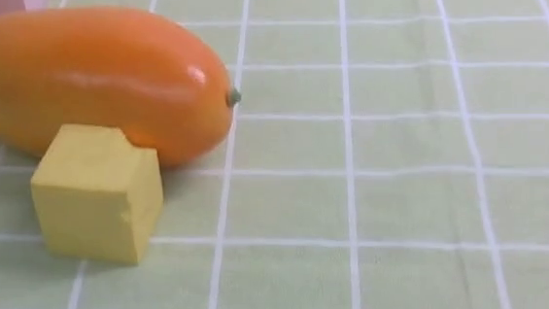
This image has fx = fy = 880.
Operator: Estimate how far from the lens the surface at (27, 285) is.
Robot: Approx. 303 millimeters
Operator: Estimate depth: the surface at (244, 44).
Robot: Approx. 426 millimeters
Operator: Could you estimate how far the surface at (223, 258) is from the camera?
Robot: Approx. 312 millimeters
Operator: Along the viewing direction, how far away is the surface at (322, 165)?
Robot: Approx. 353 millimeters
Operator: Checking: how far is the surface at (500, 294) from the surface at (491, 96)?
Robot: Approx. 114 millimeters
